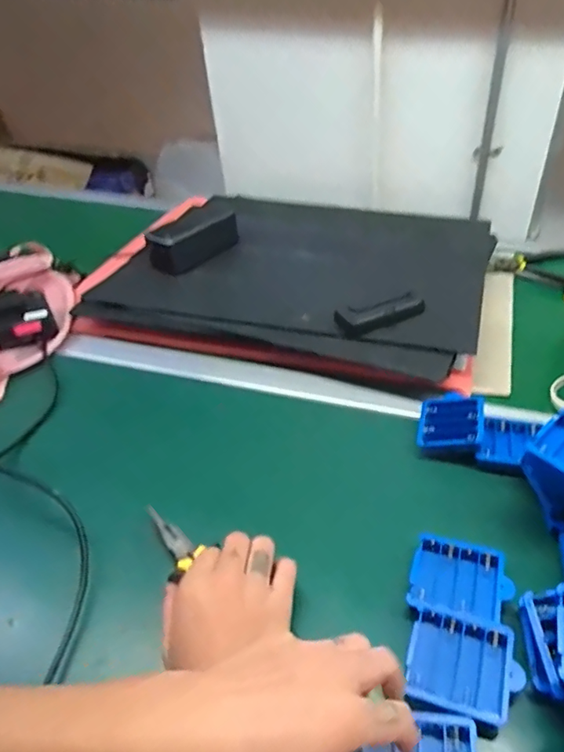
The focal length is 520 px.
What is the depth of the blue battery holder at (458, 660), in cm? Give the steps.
Opposite edges: (406, 654), (524, 684)
Real size ≈ 8.5 cm
Apparent size = sqrt((524 - 406)^2 + (684 - 654)^2) = 122 px
Distance = focal length * real size / apparent size = 520 * 8.5 / 122 = 36.2 cm
